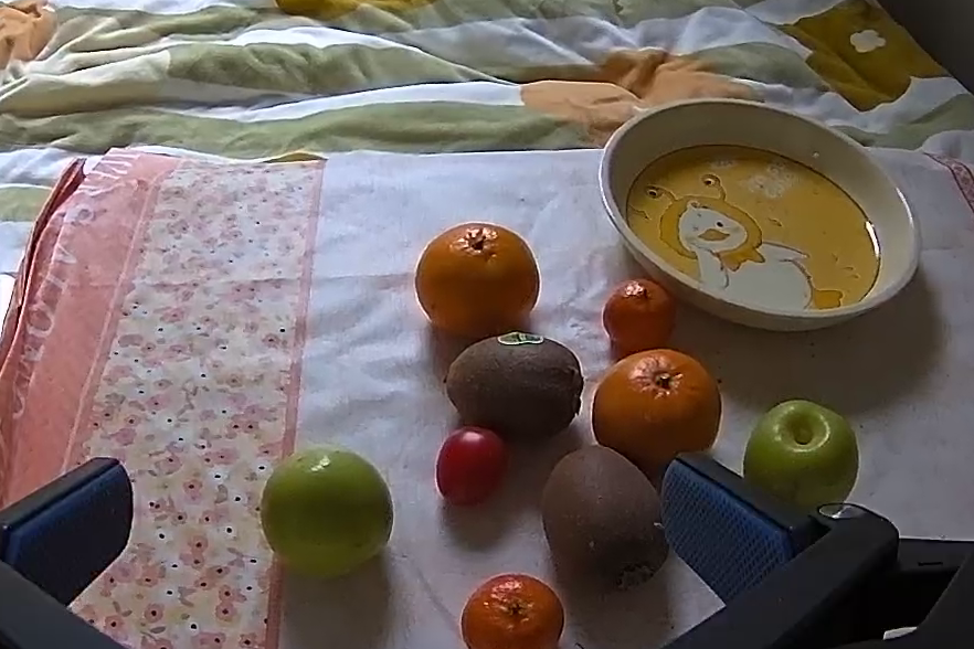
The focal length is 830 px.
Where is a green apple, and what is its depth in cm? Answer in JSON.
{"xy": [326, 500], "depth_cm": 31.6}
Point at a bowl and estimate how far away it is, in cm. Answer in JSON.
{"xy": [663, 130], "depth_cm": 51.4}
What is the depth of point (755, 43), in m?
0.91
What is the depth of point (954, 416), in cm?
36.3
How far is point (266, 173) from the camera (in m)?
0.54
